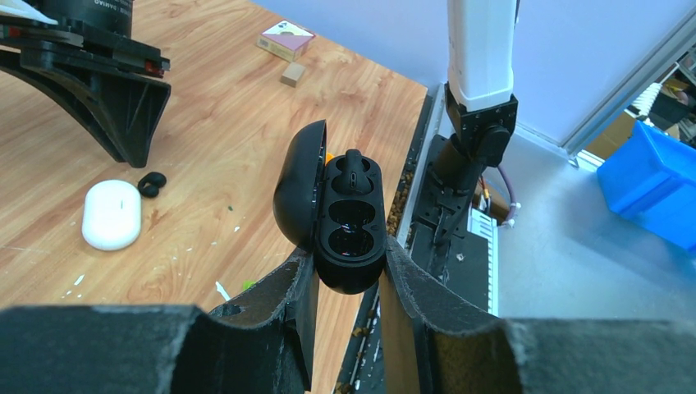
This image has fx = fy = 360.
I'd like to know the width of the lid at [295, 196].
0.013 meters
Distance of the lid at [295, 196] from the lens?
0.109 meters
